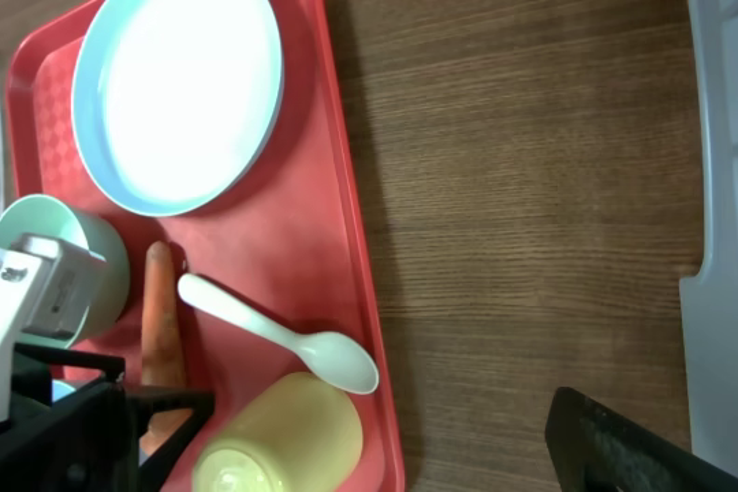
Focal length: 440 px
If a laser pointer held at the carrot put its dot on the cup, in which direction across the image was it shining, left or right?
left
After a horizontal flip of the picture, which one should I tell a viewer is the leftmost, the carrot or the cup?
the carrot
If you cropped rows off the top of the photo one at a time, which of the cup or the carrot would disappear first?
the cup
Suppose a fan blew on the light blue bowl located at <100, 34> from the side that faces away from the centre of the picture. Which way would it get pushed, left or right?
right
